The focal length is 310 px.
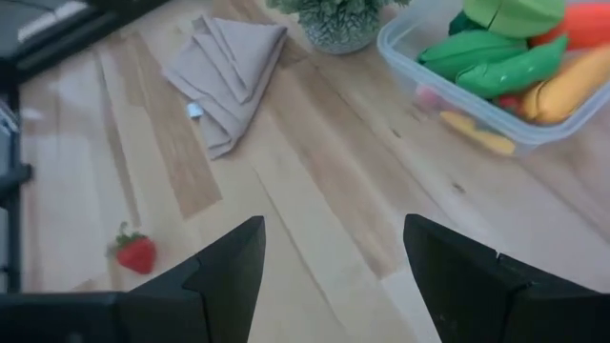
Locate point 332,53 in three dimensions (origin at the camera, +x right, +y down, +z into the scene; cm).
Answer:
(3.1, -14.5, 37.5)

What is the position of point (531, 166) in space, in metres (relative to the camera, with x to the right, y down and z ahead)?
(0.192, -0.006, 0.262)

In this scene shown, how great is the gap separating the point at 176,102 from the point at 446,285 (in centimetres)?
39.9

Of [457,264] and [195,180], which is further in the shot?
[195,180]

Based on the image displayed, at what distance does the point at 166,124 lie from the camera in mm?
386

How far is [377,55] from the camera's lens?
1.178 feet

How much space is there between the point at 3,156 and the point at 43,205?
0.438ft

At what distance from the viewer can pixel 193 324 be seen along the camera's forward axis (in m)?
0.05

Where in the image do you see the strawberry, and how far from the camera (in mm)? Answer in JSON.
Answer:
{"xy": [135, 252], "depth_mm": 285}

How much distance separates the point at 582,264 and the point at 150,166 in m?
0.41

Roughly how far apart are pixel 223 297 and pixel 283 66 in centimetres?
35.7

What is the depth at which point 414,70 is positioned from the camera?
0.25 meters

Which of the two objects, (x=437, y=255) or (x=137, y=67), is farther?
(x=137, y=67)

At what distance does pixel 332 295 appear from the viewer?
0.825 ft

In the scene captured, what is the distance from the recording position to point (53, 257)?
0.33 meters

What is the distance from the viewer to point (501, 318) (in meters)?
0.06

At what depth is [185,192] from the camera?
33.2 centimetres

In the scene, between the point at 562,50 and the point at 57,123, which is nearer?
the point at 562,50
